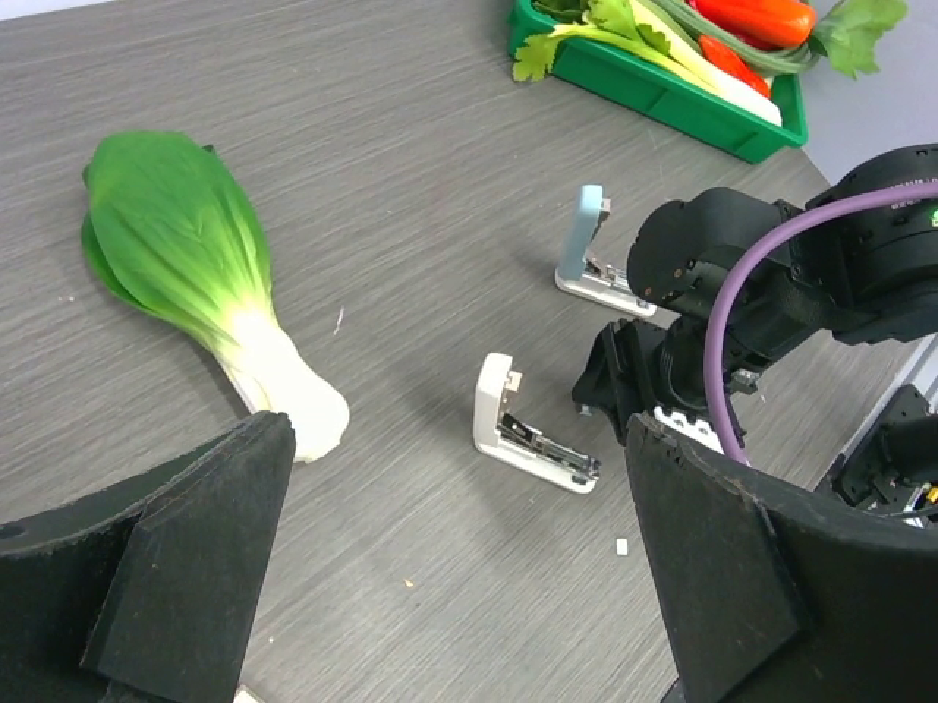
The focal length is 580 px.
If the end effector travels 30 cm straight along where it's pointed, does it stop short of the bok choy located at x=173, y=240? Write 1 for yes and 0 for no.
0

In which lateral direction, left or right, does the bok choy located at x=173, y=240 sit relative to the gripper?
My answer: left.

